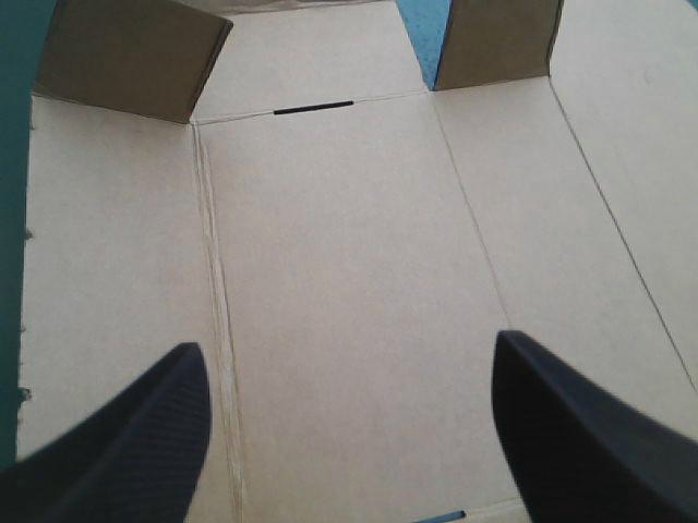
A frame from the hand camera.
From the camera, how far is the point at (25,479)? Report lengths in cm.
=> 6.9
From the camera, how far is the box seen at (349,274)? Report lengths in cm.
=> 35.0
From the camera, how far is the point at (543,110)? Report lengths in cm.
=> 41.9
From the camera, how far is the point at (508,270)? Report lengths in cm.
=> 35.8
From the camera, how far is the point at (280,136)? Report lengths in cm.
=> 39.5
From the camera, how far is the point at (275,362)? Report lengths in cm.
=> 32.3
